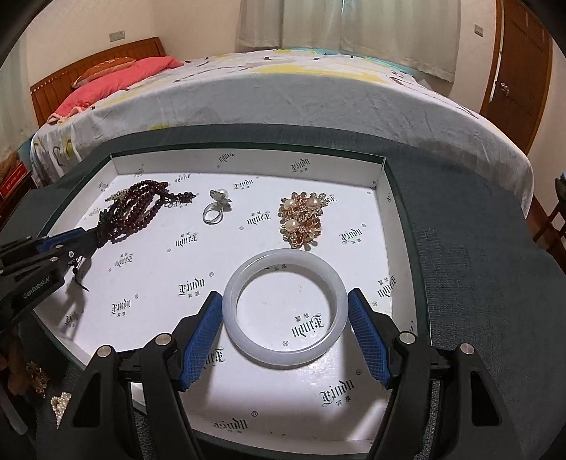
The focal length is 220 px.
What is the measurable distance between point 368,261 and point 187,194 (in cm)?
16.4

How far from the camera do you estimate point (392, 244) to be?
0.143 meters

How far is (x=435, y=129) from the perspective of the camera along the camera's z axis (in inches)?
10.93

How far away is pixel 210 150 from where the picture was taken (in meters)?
0.202

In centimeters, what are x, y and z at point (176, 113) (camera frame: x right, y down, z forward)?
(-22.1, -24.4, 37.8)

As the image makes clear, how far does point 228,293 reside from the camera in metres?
0.120

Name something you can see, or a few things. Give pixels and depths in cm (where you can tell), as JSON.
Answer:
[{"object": "white bangle", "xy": [285, 314]}, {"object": "shallow white tray", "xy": [246, 160], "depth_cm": 20.4}, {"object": "silver ring", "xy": [215, 209]}]

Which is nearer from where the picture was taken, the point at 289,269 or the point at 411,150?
the point at 289,269

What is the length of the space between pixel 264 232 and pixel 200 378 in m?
0.108

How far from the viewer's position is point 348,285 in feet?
0.437

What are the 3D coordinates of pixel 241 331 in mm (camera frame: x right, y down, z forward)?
(-22, 53, 107)

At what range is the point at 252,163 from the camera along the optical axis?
0.205 meters

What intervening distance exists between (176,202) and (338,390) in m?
0.195

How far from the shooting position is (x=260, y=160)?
7.95 inches

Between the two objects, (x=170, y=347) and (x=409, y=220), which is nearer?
(x=170, y=347)

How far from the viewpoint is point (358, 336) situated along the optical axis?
3.63 inches

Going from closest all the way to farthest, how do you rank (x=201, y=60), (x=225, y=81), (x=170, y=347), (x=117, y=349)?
(x=170, y=347) < (x=117, y=349) < (x=225, y=81) < (x=201, y=60)

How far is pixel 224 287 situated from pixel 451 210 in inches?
9.53
